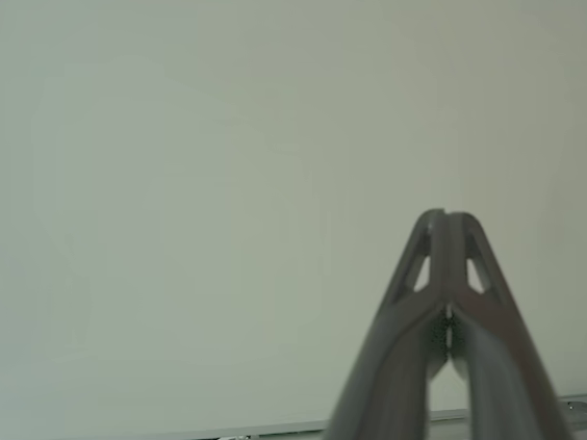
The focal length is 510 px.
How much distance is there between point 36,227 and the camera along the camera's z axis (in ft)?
2.64

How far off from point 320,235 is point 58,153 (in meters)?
0.35

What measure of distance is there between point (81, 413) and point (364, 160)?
2.245ft

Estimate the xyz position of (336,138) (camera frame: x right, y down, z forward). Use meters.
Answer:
(0.056, -0.108, 0.686)

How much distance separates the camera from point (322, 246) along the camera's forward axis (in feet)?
2.55

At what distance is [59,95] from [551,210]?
671 millimetres

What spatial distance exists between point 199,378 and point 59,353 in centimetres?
21.6

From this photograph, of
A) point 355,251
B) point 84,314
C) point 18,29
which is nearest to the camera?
point 18,29

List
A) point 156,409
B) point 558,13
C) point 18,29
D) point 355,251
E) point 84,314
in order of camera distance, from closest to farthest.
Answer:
point 558,13 → point 18,29 → point 355,251 → point 84,314 → point 156,409

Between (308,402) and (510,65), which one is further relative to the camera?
(308,402)

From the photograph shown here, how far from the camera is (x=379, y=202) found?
0.73 m

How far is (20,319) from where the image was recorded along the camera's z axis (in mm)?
903

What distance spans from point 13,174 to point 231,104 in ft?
0.99

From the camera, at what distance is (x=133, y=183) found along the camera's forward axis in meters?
0.75

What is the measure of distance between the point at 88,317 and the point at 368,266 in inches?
17.07

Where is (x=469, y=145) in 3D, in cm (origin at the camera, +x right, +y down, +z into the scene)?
(23.8, -10.2, 66.8)

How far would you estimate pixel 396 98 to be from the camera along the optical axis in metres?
0.65

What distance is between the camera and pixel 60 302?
34.54 inches

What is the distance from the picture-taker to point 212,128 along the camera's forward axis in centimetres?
69.6

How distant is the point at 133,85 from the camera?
2.218 feet

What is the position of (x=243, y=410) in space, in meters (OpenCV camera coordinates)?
(-0.083, 0.338, 0.985)

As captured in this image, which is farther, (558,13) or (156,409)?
(156,409)
